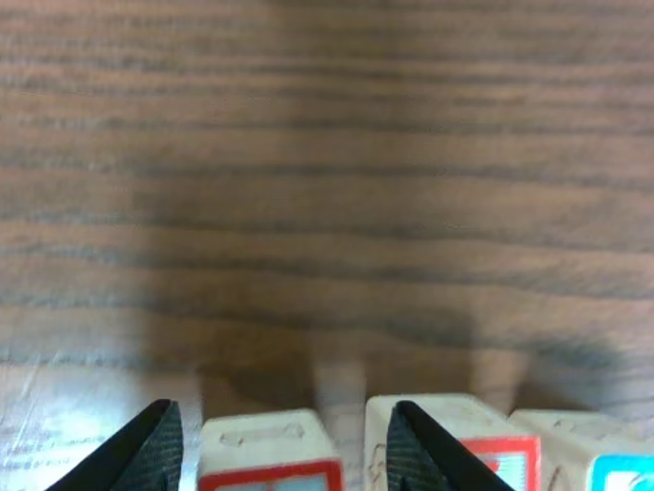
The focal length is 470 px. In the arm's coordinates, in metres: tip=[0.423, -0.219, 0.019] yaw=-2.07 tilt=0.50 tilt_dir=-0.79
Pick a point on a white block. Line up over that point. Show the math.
White block: pixel (269, 468)
Going straight down, the gripper lands at: (262, 391)
Offset right in the picture ~ -0.002 m
Offset up in the picture ~ -0.008 m
Picture right, in the arm's axes = (cos(yaw), sin(yaw)) = (cos(-2.07), sin(-2.07)) = (-0.479, -0.878)
Picture up, in the arm's axes = (-sin(yaw), cos(yaw)) = (0.878, -0.479)
Move = offset right * picture right + offset up * picture up = -0.002 * (-0.479, -0.878) + (-0.008) * (0.878, -0.479) = (-0.006, 0.006) m
Target = tip + move = (0.423, -0.219) + (-0.006, 0.006) = (0.417, -0.213) m
Distance to move = sqrt((-0.006)**2 + 0.006**2) = 0.008 m
Lined up before the move (within 0.02 m)? 0.008 < 0.02, so yes
